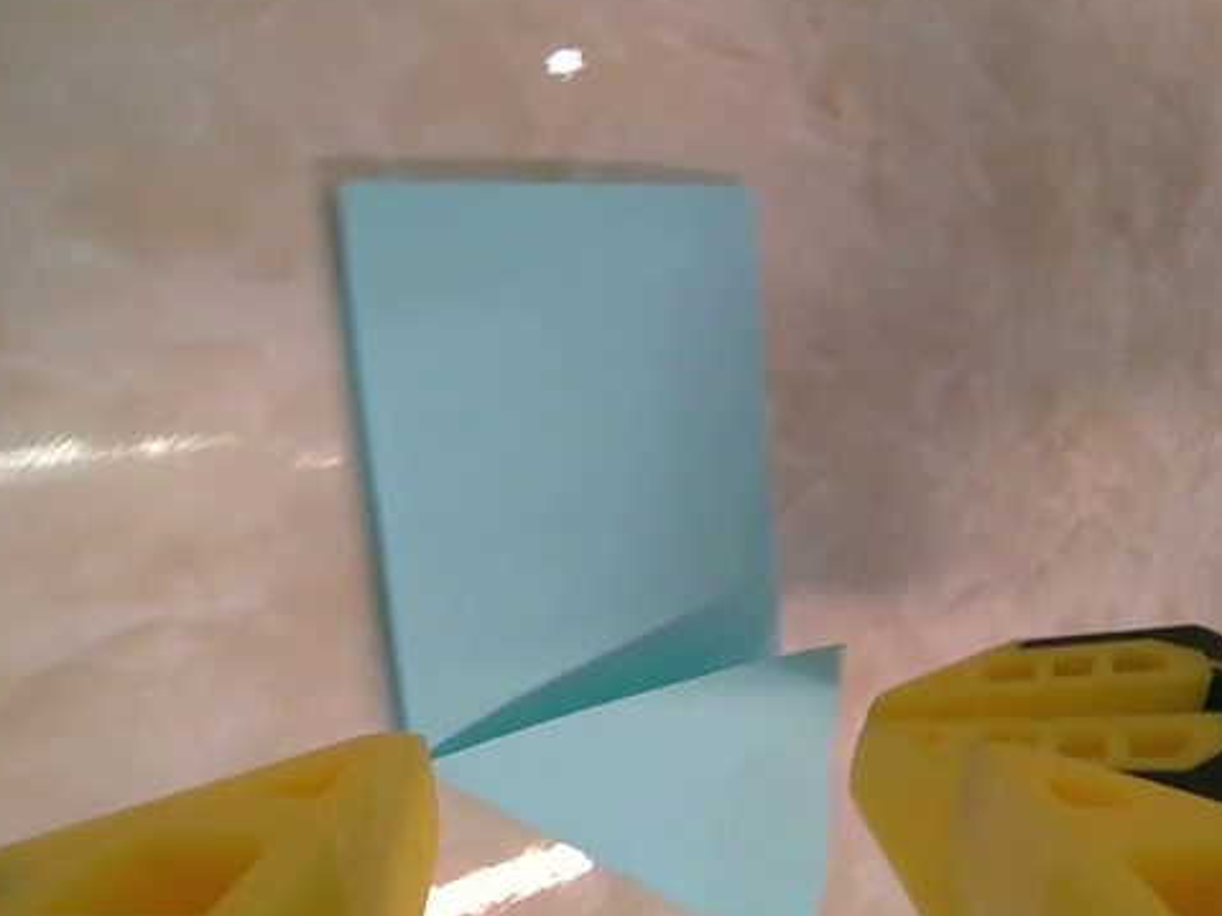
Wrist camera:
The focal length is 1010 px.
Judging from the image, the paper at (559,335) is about 15.0 cm long.
